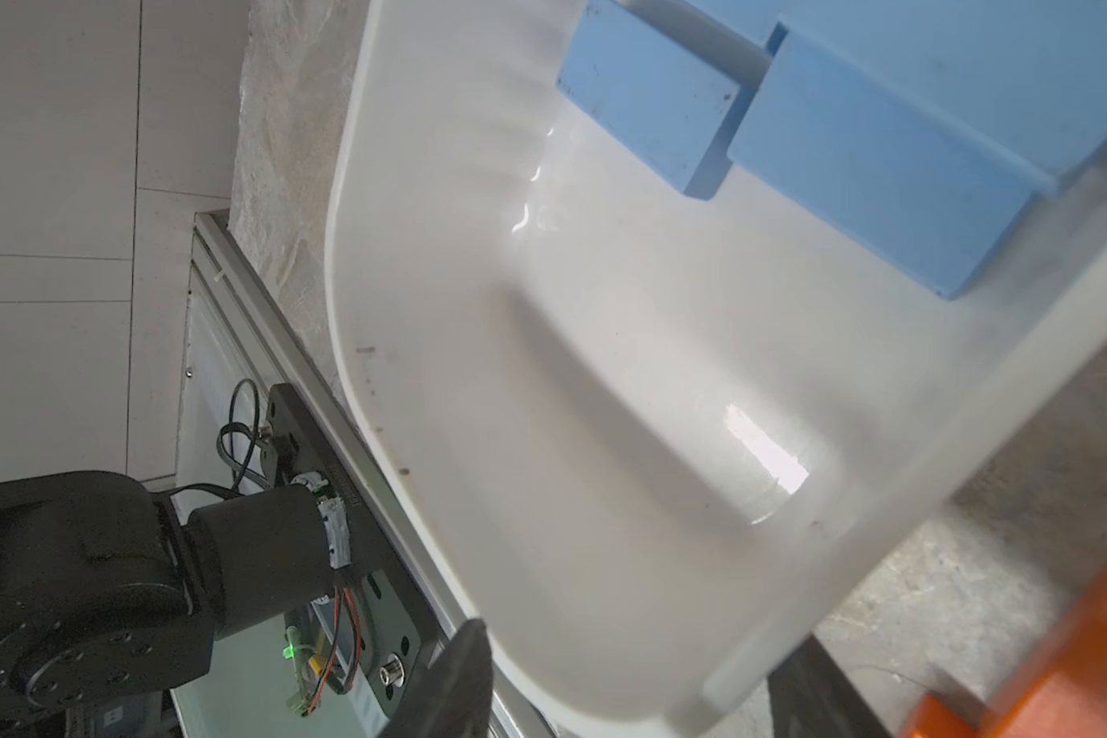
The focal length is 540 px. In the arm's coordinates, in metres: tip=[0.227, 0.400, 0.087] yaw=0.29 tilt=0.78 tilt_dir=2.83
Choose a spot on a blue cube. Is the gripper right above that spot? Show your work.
Blue cube: pixel (650, 92)
Spot straight below the gripper: (793, 520)
Offset right in the picture ≈ -0.032 m
Offset up in the picture ≈ 0.109 m
Picture right, in the arm's axes = (cos(yaw), sin(yaw)) = (cos(0.29), sin(0.29)) = (0.958, 0.286)
Picture up, in the arm's axes = (-sin(yaw), cos(yaw)) = (-0.286, 0.958)
Move = offset right × picture right + offset up × picture up = -0.032 × (0.958, 0.286) + 0.109 × (-0.286, 0.958) = (-0.062, 0.095) m
Goal = tip + move = (0.227, 0.400) + (-0.062, 0.095) = (0.165, 0.495) m
Length of the move = √((-0.062)² + 0.095²) = 0.113 m
Lined up (within 0.02 m)? 0.113 ≥ 0.02, so no
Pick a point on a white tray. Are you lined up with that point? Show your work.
White tray: pixel (666, 404)
Spot straight below the gripper: (793, 520)
Offset right in the picture ≈ -0.043 m
Offset up in the picture ≈ 0.025 m
Picture right, in the arm's axes = (cos(yaw), sin(yaw)) = (cos(0.29), sin(0.29)) = (0.958, 0.286)
Picture up, in the arm's axes = (-sin(yaw), cos(yaw)) = (-0.286, 0.958)
Move = offset right × picture right + offset up × picture up = -0.043 × (0.958, 0.286) + 0.025 × (-0.286, 0.958) = (-0.048, 0.012) m
Goal = tip + move = (0.227, 0.400) + (-0.048, 0.012) = (0.179, 0.412) m
Length of the move = √((-0.048)² + 0.012²) = 0.049 m
Lined up (within 0.02 m)? 0.049 ≥ 0.02, so no
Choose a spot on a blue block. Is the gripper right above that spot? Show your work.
Blue block: pixel (1022, 25)
Spot straight below the gripper: (793, 520)
Offset right in the picture ≈ 0.050 m
Offset up in the picture ≈ 0.100 m
Picture right, in the arm's axes = (cos(yaw), sin(yaw)) = (cos(0.29), sin(0.29)) = (0.958, 0.286)
Picture up, in the arm's axes = (-sin(yaw), cos(yaw)) = (-0.286, 0.958)
Move = offset right × picture right + offset up × picture up = 0.050 × (0.958, 0.286) + 0.100 × (-0.286, 0.958) = (0.019, 0.110) m
Goal = tip + move = (0.227, 0.400) + (0.019, 0.110) = (0.246, 0.510) m
Length of the move = √(0.019² + 0.110²) = 0.112 m
Lined up (within 0.02 m)? 0.112 ≥ 0.02, so no
